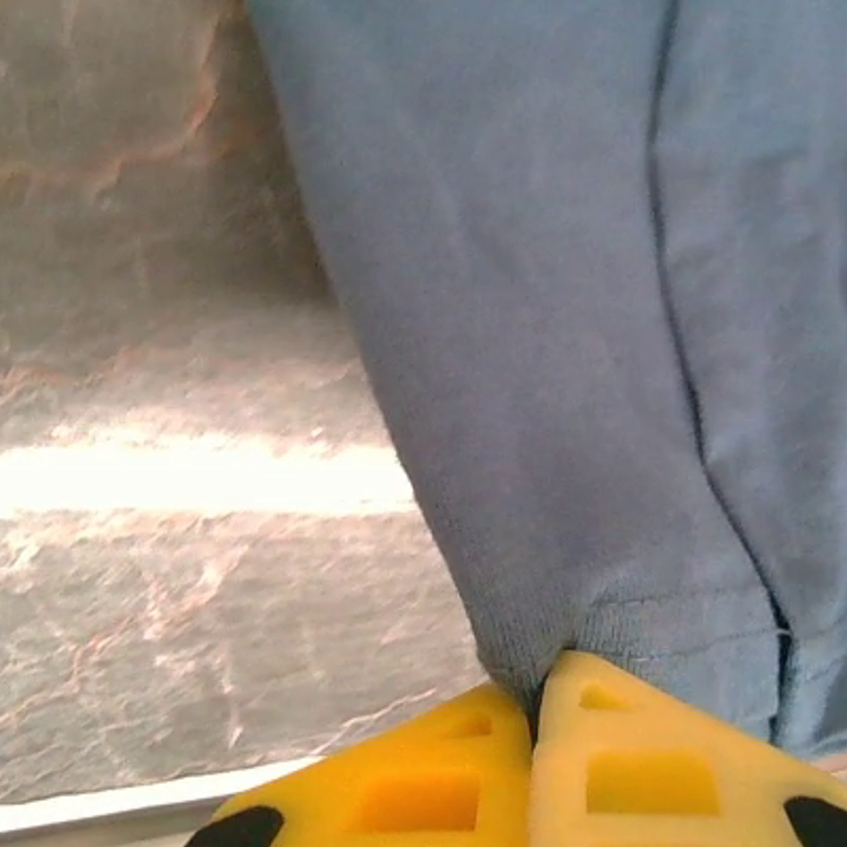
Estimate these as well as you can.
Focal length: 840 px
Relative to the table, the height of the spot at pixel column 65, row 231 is 0 cm.
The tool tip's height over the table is 8 cm.
